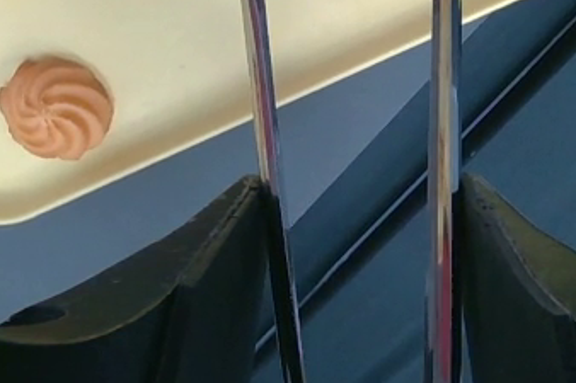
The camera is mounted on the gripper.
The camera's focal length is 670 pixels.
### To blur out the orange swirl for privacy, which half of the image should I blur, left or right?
left

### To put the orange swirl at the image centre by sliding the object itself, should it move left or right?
right

